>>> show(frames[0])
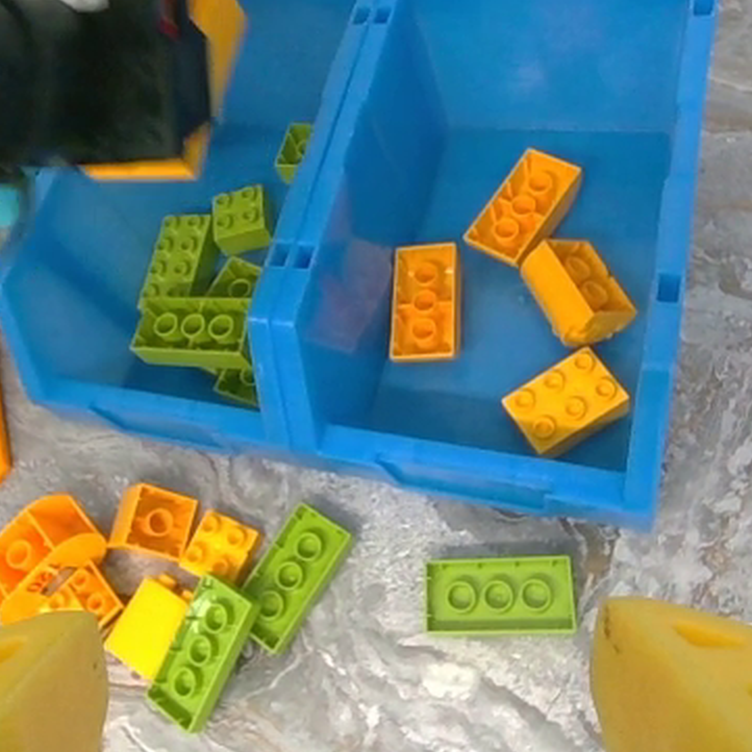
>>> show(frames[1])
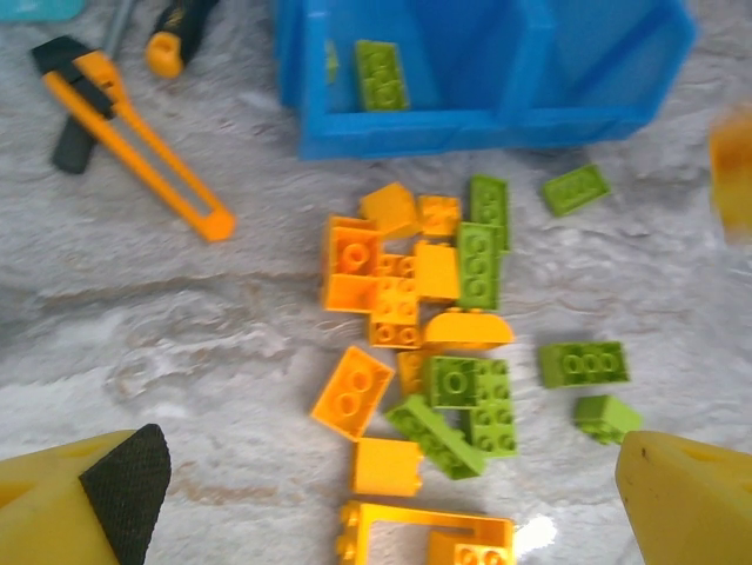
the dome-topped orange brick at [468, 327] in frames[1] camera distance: 302 millimeters
